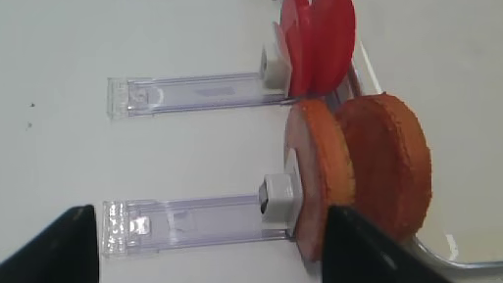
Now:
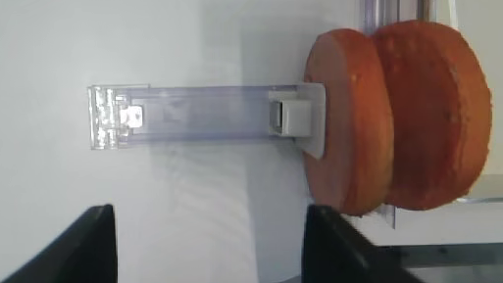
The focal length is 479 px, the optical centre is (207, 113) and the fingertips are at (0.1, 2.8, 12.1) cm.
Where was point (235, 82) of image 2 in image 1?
[228, 194]
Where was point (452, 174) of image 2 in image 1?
[407, 169]
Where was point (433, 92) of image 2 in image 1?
[373, 123]
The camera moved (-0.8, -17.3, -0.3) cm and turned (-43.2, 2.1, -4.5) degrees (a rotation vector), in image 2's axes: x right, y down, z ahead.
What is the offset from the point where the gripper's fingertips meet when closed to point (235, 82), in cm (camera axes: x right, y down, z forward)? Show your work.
Match in image 1: (228, 194)
Lens distortion: small
With the camera's turn undone = (228, 194) rotated by (43.2, -2.1, 4.5) degrees = (221, -204)
Parallax in y = -204 − 82 = -286 px
Pixels from centre = -204 − 113 = -317 px
Depth = (focal length × move down − pixels from centre × move ahead) / parallax = (479 × (-17.3) − (-317) × (-0.3)) / (-286) = (-8286.7 − 95.1) / (-286) = -8381.8 / (-286) = 29.3 cm
Right of the camera = (x − centre x) × depth / focal length = (235 − 207) × 29.3 / 479 = 1.7 cm
Down from the camera = (y − centre y) × depth / focal length = (82 − 113) × 29.3 / 479 = -1.9 cm
From the fingertips = (right, down, depth) − fingertips = (1.7, -1.9, 29.3) − (0.1, 2.8, 12.1) = (1.6, -4.7, 17.2) cm
Is that point where the fingertips would close? no
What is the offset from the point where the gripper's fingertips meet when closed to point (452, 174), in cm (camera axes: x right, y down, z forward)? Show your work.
Match in image 1: (407, 169)
Lens distortion: small
With the camera's turn undone = (407, 169) rotated by (43.2, -2.1, 4.5) degrees = (437, -218)
Parallax in y = -218 − 174 = -392 px
Pixels from centre = -218 − 113 = -331 px
Depth = (focal length × move down − pixels from centre × move ahead) / parallax = (479 × (-17.3) − (-331) × (-0.3)) / (-392) = (-8286.7 − 99.3) / (-392) = -8386 / (-392) = 21.4 cm
Right of the camera = (x − centre x) × depth / focal length = (452 − 207) × 21.4 / 479 = 10.9 cm
Down from the camera = (y − centre y) × depth / focal length = (174 − 113) × 21.4 / 479 = 2.7 cm
From the fingertips = (right, down, depth) − fingertips = (10.9, 2.7, 21.4) − (0.1, 2.8, 12.1) = (10.8, -0.1, 9.3) cm
Is that point where the fingertips would close? no
